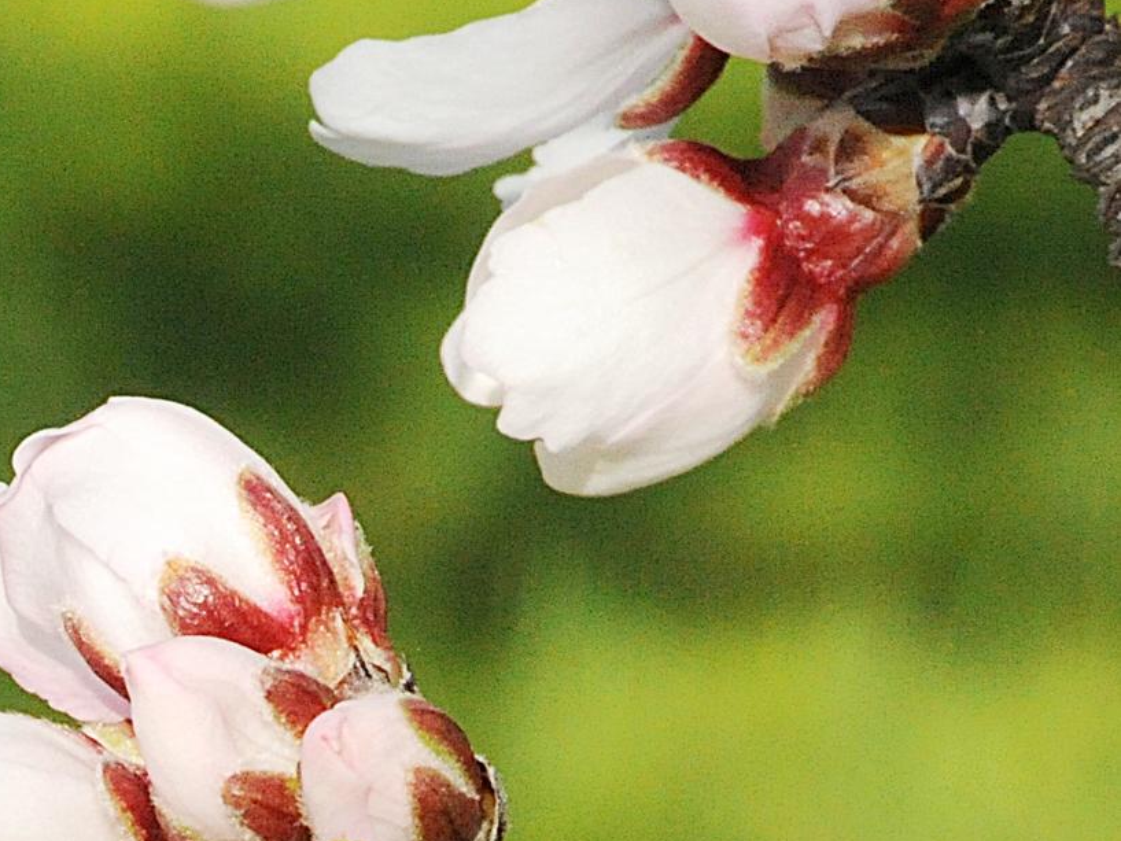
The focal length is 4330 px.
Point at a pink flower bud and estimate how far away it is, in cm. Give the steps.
Pixel: (677, 297)
Opposite edges: (468, 399), (932, 140)
Span in pixels = √((932 - 468)² + (399 - 140)²) = 531 px
Real span ≈ 1.4 cm
Depth = focal length · real span / span in pixels = 4330 · 1.4 / 531 = 11.4 cm
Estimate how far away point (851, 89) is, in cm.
11.8
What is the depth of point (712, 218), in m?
0.12
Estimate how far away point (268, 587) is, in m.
0.11
